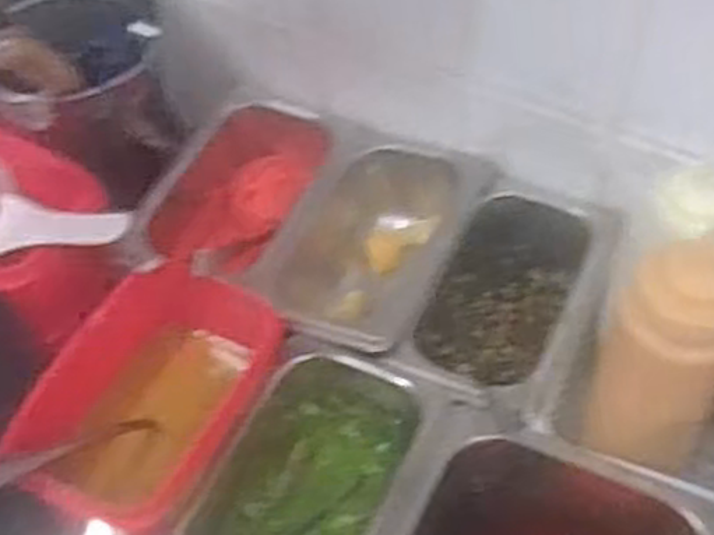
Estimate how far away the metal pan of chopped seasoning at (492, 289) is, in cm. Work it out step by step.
Endpoints: (559, 196), (465, 400)
Real span ≈ 14.4 cm
Span in the image = √((559 - 465)² + (400 - 196)²) = 225 px
Focal length ≈ 1060 px
Depth = focal length · real span / span in the image = 1060 · 14.4 / 225 = 67.8 cm
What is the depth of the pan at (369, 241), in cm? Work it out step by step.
Endpoints: (432, 147), (322, 342)
Real span ≈ 14.8 cm
Span in the image = √((432 - 322)² + (342 - 147)²) = 224 px
Depth = focal length · real span / span in the image = 1060 · 14.8 / 224 = 70.0 cm
